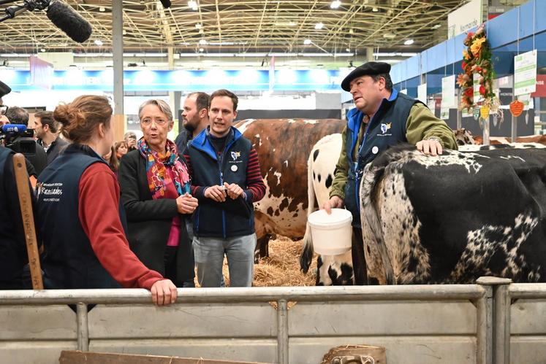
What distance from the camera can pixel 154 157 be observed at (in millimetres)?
2807

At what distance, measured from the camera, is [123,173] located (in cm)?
276

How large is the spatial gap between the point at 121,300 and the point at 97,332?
0.43ft

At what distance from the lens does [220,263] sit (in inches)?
126

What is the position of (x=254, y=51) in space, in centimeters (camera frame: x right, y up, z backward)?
(-88, 629, -2703)

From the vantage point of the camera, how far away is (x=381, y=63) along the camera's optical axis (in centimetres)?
288

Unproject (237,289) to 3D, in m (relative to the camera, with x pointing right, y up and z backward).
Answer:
(-0.11, -0.33, -1.72)

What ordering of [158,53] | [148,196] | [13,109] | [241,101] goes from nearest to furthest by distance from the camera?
[148,196] < [13,109] < [241,101] < [158,53]

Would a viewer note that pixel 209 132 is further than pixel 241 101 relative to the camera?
No

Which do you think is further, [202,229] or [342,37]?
[342,37]

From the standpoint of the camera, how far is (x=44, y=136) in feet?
17.9

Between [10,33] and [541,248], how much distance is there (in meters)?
24.7

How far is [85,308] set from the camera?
5.67 feet

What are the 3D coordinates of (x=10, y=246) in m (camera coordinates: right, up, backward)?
(-0.98, -0.24, -2.10)

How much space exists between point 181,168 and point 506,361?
5.89 feet

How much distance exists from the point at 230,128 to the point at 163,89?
18.4 meters

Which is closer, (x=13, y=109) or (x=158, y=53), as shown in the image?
(x=13, y=109)

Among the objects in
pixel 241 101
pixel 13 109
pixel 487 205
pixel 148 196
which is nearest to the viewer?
pixel 487 205

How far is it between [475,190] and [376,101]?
2.77 ft

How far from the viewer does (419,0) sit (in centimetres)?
1777

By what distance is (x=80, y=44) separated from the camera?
2406cm

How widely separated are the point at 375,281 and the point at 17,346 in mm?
1658

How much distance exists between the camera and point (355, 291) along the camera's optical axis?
5.59ft
